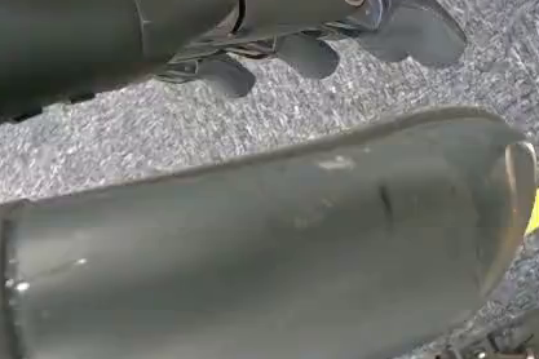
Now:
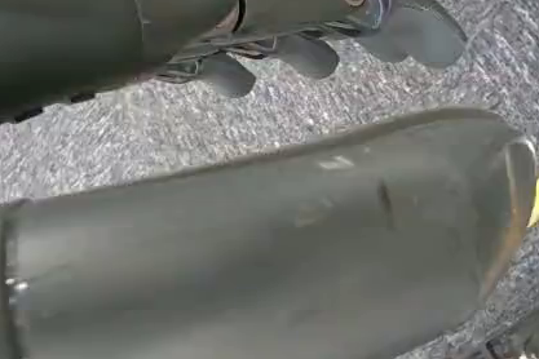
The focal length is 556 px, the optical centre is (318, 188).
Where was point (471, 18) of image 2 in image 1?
[512, 1]
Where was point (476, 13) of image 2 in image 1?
out of view
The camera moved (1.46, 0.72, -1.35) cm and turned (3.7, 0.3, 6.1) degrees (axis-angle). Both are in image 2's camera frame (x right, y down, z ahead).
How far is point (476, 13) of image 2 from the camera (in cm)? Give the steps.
Match in image 1: out of view, so can't triangulate
Depth by eye ≈ 60.5 cm
